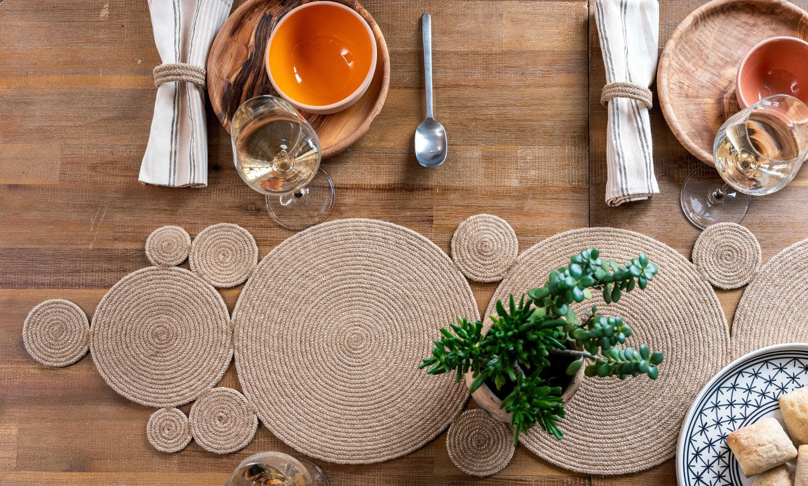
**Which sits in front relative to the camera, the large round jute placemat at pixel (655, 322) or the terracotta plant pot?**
The terracotta plant pot is in front.

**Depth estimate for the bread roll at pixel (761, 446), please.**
Approximately 837 mm.

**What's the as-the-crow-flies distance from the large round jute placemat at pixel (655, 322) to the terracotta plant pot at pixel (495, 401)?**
Straight line: 241 mm.

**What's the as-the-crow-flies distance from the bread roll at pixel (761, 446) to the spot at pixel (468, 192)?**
Around 420 mm, point to point.

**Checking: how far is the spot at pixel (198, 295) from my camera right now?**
Maybe 933 mm.

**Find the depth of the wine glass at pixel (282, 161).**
Its depth is about 879 mm.

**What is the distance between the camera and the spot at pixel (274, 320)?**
The depth is 927 mm.

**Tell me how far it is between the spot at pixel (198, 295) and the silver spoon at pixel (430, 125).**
approx 337 mm

